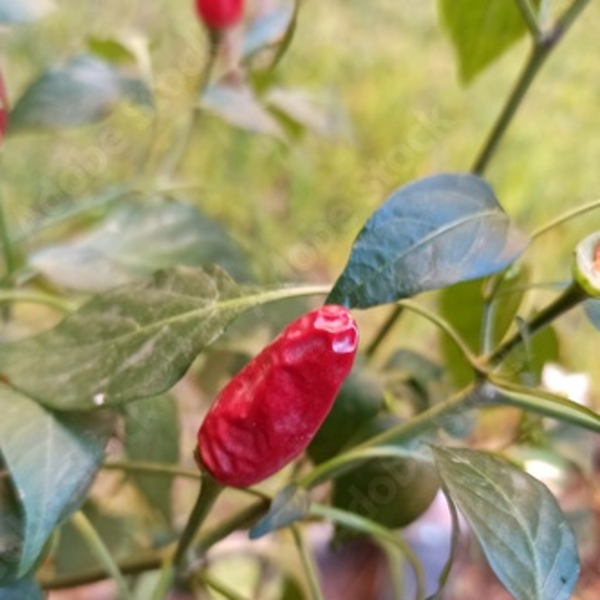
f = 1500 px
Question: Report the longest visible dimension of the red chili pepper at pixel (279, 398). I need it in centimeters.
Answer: 2.5 centimeters

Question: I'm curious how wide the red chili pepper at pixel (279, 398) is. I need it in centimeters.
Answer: 1.2 centimeters

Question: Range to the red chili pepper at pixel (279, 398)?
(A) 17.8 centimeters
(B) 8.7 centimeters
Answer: (A)

